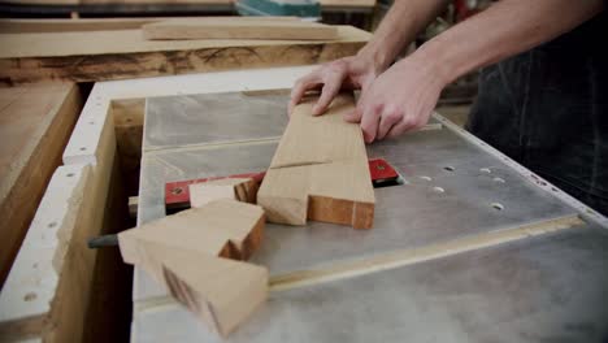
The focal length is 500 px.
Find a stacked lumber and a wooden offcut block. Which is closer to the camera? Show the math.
Stacked lumber: pixel (239, 30), depth ≈ 126.5 cm
Wooden offcut block: pixel (204, 260), depth ≈ 54.7 cm
Depths: 54.7 < 126.5
Closer: wooden offcut block
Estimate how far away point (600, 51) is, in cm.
96.1
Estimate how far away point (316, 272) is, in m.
0.60
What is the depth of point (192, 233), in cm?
58.4
